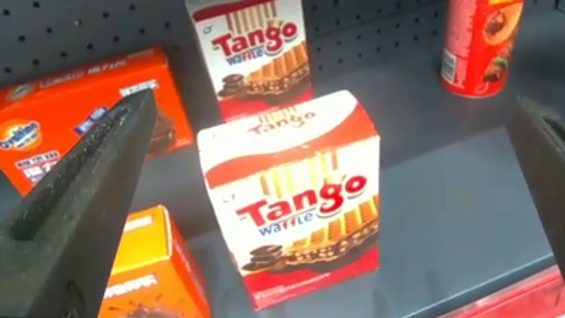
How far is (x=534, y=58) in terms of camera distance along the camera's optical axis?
0.514 m

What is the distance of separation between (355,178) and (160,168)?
0.256 meters

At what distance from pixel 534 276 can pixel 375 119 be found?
20.8 cm

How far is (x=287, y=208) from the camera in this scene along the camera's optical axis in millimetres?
264

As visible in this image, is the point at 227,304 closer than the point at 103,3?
Yes

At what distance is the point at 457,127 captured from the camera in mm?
443

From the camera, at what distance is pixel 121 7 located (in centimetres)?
41.5

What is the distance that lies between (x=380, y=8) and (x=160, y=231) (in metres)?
0.357

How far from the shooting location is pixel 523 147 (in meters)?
0.113

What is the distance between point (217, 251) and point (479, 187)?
22.8cm

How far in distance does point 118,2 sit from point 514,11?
366mm

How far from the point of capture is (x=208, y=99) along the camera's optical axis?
0.506 m

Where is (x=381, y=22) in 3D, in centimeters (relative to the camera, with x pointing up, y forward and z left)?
(15.6, 50.6, -11.3)

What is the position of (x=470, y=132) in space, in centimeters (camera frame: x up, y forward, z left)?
(2.6, 43.4, -18.4)

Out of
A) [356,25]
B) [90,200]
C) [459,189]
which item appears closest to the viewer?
[90,200]

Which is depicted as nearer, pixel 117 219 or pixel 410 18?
pixel 117 219

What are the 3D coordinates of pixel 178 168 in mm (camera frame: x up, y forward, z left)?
(-9, 457, 104)

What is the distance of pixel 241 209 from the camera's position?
0.830 feet

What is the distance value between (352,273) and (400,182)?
0.107 meters

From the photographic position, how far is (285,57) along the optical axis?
0.436 meters

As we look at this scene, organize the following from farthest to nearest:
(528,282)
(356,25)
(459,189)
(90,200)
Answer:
(356,25) > (459,189) > (528,282) > (90,200)

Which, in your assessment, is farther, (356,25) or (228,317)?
(356,25)

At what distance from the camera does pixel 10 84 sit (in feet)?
1.406
